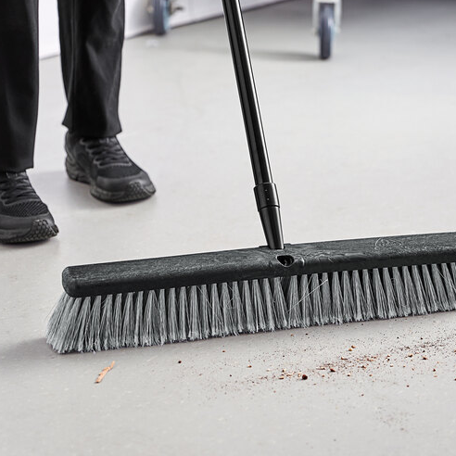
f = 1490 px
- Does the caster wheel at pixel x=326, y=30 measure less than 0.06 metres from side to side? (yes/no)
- Yes
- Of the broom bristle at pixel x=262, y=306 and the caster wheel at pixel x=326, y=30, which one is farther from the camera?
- The caster wheel
